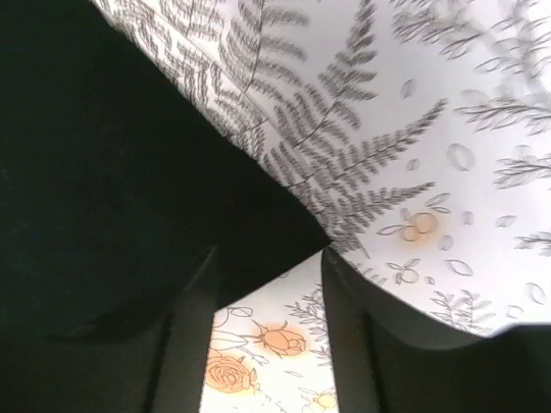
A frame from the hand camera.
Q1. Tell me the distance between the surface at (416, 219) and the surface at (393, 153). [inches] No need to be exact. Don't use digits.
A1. One inch

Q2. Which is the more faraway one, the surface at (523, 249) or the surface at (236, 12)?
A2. The surface at (523, 249)

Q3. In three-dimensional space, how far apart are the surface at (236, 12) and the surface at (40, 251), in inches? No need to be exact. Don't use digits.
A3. Five inches

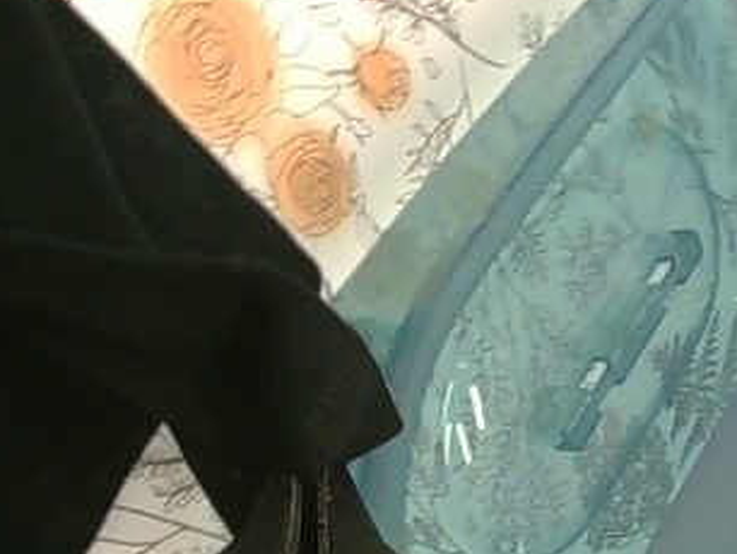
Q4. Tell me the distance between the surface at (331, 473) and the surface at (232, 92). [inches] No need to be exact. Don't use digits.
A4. Five inches

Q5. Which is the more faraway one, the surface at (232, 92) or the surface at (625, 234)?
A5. The surface at (625, 234)

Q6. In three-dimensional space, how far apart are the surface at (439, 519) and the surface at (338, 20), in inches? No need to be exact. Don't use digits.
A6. Six inches

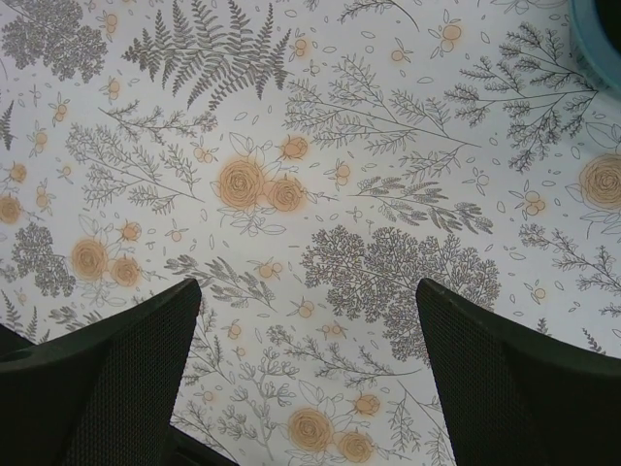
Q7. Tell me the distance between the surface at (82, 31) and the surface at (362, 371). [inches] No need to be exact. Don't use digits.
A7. Sixteen inches

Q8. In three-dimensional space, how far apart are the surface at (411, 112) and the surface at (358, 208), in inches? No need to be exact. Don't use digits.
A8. Three inches

